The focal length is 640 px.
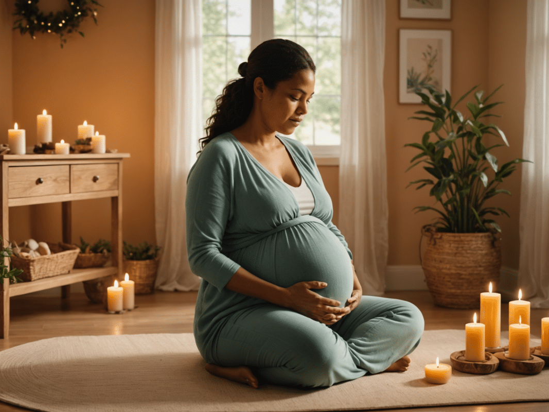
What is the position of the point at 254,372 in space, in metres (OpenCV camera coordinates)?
(-0.06, 0.54, 2.08)

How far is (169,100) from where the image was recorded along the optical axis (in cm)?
388

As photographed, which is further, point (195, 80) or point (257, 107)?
point (195, 80)

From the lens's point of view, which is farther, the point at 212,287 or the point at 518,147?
the point at 518,147

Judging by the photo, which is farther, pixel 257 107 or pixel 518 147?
pixel 518 147

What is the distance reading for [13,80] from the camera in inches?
151

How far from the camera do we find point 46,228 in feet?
12.8

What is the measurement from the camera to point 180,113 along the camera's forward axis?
389 cm

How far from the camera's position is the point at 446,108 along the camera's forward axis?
3.86 m

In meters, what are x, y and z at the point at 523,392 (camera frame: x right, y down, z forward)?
(0.79, 0.59, 2.04)

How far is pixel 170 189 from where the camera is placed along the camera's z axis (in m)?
3.91

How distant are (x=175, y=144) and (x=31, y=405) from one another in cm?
223

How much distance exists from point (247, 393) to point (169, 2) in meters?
2.67

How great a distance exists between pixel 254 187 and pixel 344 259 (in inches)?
14.9

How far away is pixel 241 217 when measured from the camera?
80.4 inches

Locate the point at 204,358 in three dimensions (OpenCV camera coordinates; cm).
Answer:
(-25, 54, 227)

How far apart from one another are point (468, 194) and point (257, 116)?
1873 mm

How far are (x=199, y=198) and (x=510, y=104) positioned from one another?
2630 millimetres

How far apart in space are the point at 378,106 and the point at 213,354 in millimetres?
2299

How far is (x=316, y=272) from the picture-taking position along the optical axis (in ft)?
6.53

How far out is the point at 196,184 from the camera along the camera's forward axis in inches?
80.0
